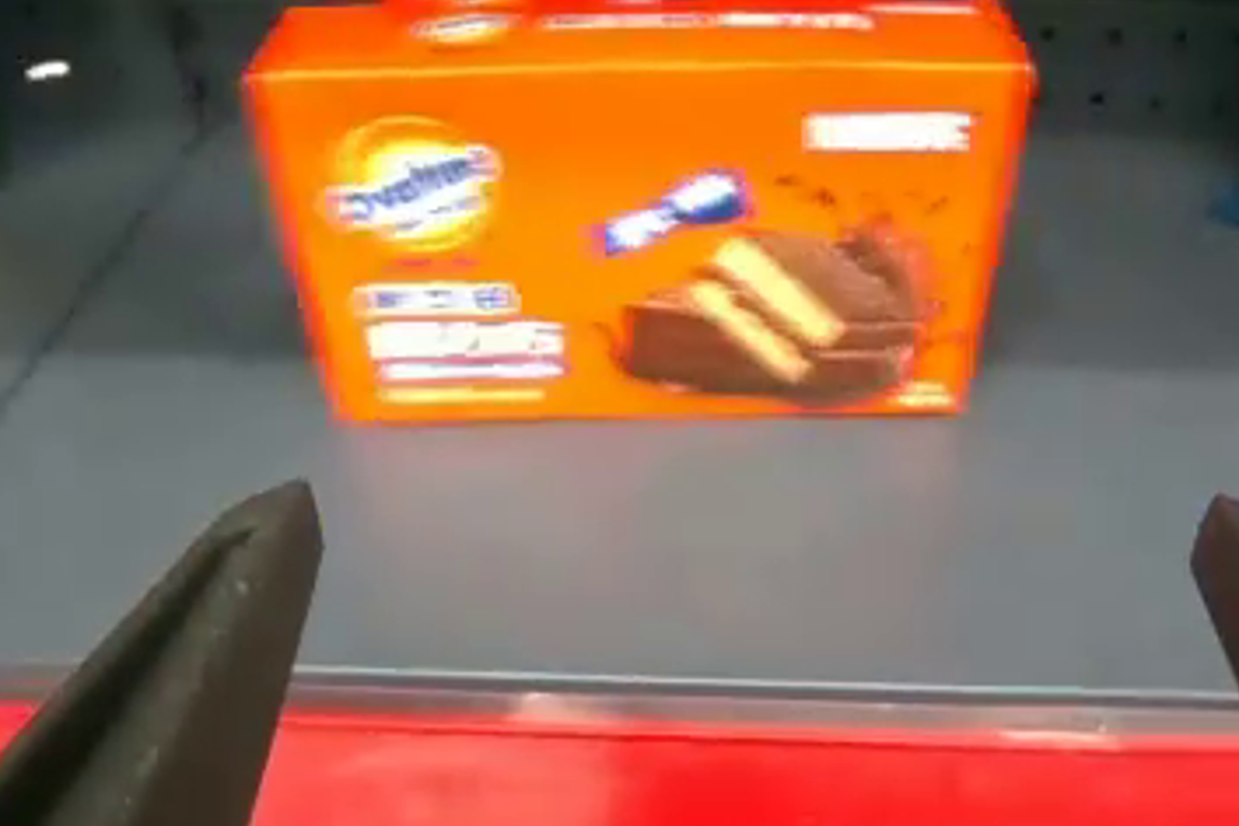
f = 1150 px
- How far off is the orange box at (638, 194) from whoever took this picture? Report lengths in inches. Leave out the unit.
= 10.8
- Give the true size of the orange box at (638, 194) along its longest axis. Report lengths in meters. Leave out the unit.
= 0.177
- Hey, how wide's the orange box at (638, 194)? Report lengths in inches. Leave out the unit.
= 4.0
